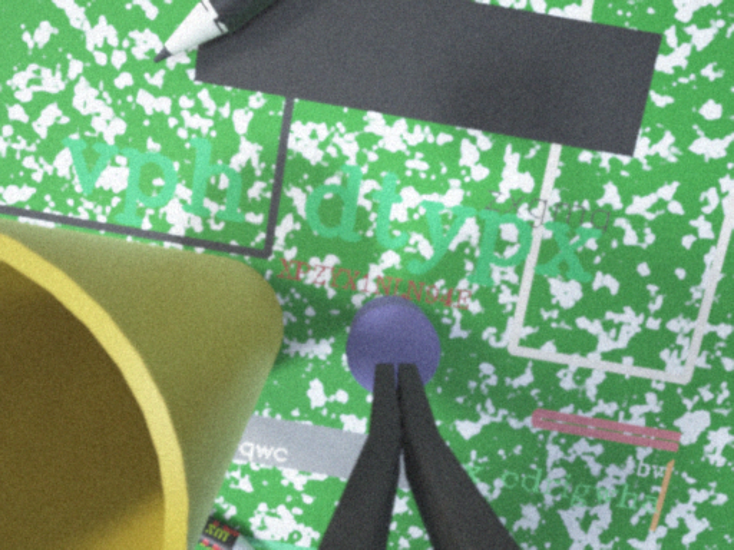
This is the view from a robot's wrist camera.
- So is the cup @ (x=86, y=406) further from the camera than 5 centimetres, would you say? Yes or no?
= Yes
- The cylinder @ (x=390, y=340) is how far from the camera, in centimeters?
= 12.5
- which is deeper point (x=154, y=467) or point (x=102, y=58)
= point (x=102, y=58)
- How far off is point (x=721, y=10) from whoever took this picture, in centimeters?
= 13.5
